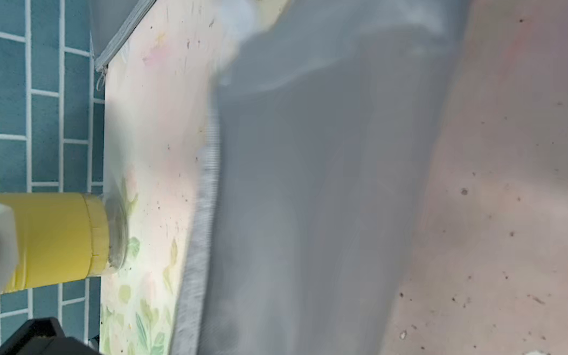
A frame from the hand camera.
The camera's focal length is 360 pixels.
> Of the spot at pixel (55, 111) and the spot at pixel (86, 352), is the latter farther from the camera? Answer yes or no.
No
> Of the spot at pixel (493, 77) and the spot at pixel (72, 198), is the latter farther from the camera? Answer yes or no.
Yes
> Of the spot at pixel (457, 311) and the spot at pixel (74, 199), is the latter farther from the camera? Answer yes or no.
Yes
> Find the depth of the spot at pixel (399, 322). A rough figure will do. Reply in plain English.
The camera is separated from the spot at pixel (399, 322) by 8 inches.
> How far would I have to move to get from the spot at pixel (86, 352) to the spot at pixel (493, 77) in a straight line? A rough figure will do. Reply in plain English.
Between the spot at pixel (86, 352) and the spot at pixel (493, 77), the distance is 8 inches.
